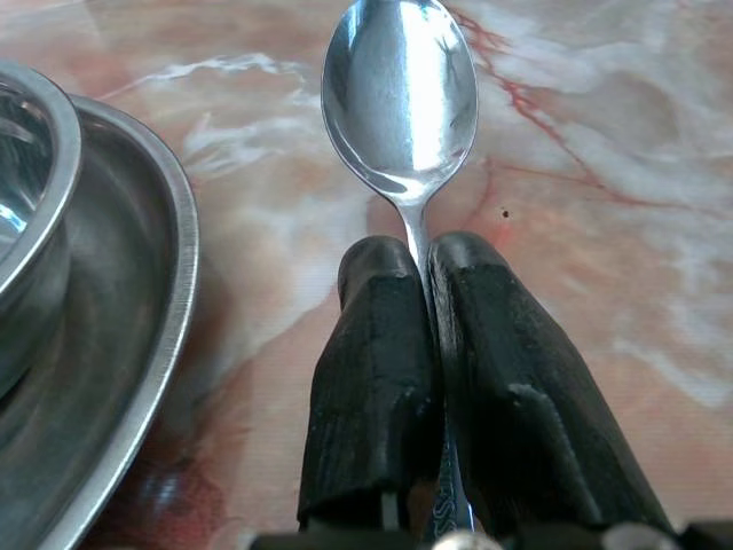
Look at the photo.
Point (156,398) sits 9.0cm from the camera.
Of point (97,116) and point (559,169), the one sitting further away is point (559,169).
Between point (111,71) and point (108,290), the one closer to the camera is point (108,290).
The distance between the camera and point (104,44) comes out to 26.4cm.
The distance between the camera and point (678,345) comes out to 13.9cm.
